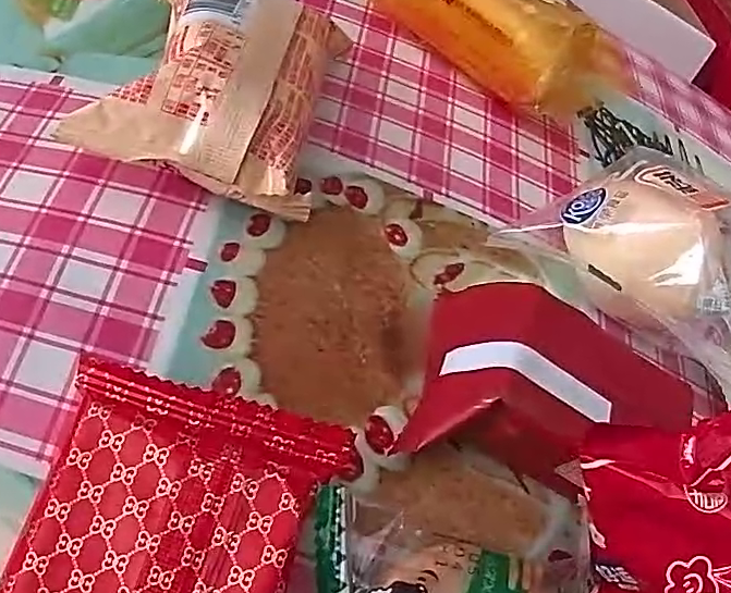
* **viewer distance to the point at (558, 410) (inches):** 6
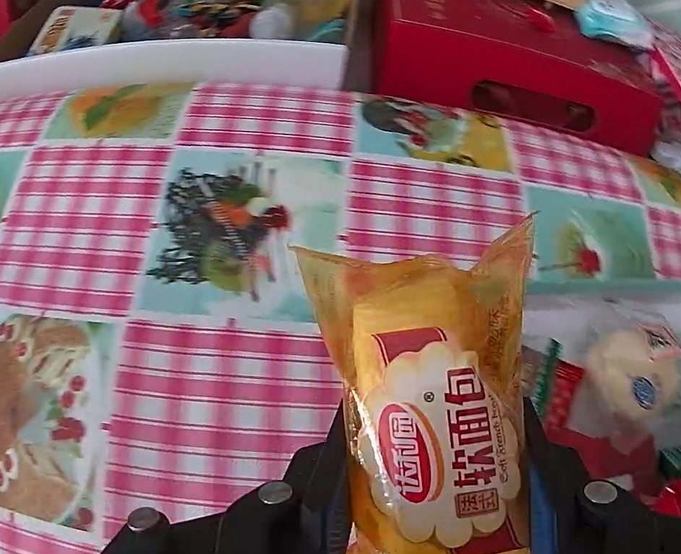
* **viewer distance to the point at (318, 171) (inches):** 11
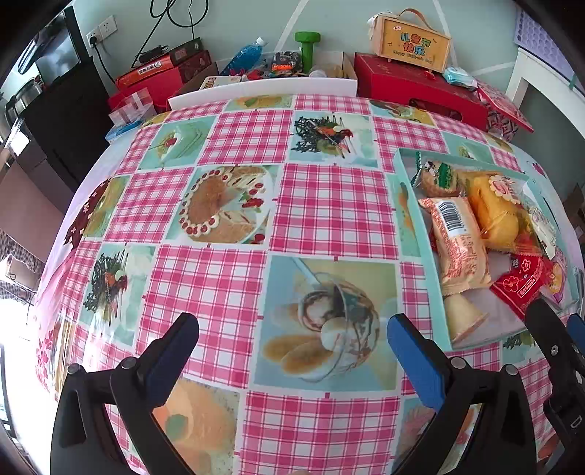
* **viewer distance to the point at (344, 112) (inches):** 12
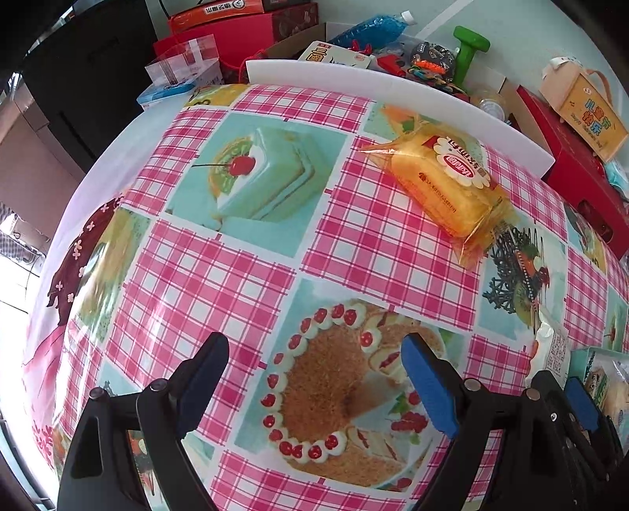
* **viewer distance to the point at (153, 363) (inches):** 5
